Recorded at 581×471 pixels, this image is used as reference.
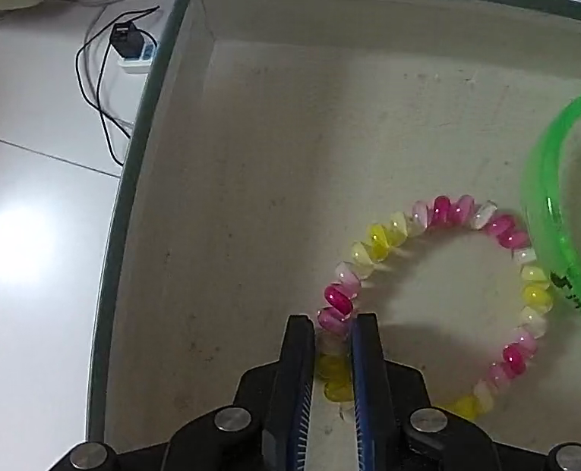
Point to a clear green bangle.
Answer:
(551, 237)

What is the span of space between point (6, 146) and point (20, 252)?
0.756ft

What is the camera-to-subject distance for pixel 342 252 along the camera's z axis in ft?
0.452

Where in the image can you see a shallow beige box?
[254, 86]

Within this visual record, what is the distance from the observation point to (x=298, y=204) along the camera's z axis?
142 mm

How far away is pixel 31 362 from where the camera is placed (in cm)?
75.6

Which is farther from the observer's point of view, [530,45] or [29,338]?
[29,338]

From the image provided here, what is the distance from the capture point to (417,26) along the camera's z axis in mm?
136

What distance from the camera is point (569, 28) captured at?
0.392 feet

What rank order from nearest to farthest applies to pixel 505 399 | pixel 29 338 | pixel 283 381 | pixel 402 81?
pixel 283 381
pixel 505 399
pixel 402 81
pixel 29 338

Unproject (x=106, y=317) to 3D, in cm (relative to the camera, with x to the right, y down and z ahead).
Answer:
(-4.6, 2.1, 11.0)

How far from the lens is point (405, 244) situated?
13.4 centimetres

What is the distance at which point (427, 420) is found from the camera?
0.260 feet

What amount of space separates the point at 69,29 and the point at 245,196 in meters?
0.963

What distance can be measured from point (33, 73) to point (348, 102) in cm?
96.5

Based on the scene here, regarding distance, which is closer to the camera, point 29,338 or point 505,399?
point 505,399

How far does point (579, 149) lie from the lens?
0.135 m

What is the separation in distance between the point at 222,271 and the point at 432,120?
0.268ft

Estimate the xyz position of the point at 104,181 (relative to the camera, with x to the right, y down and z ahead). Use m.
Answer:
(-0.335, -0.092, 0.791)
